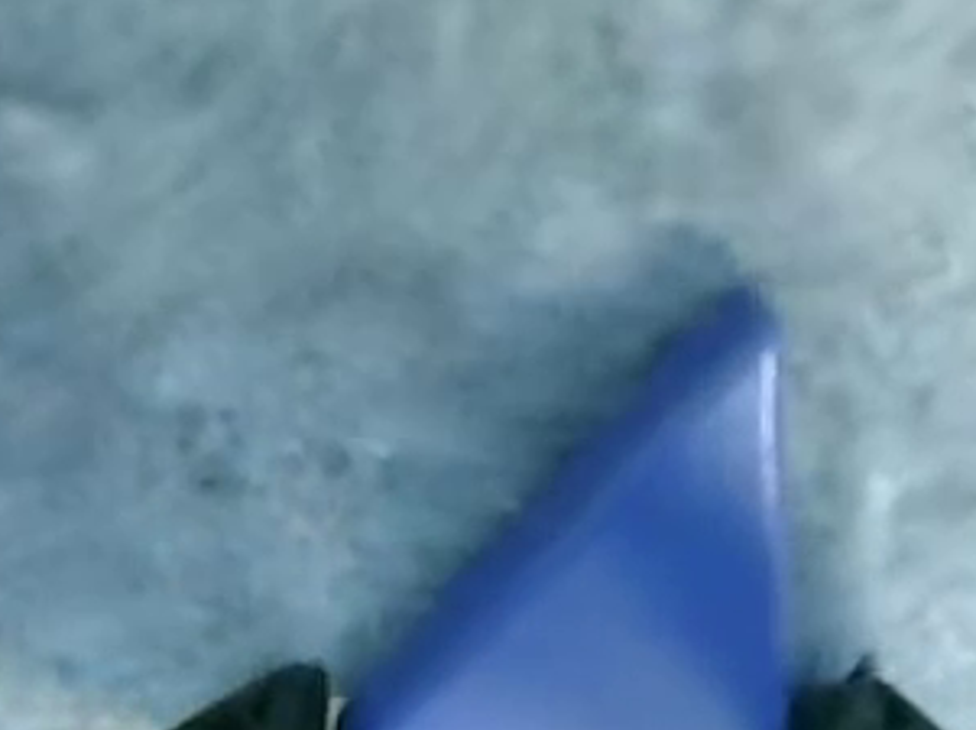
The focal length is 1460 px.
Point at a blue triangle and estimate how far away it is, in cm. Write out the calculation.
Location: (575, 721)
Endpoints: (388, 660), (787, 665)
Size in the image = √((787 - 388)² + (665 - 660)²) = 399 px
Real size ≈ 3.0 cm
Distance from the camera = focal length · real size / size in the image = 1460 · 3.0 / 399 = 11.0 cm
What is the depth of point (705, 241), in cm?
10.2
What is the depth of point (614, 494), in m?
0.10
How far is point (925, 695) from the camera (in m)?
0.12
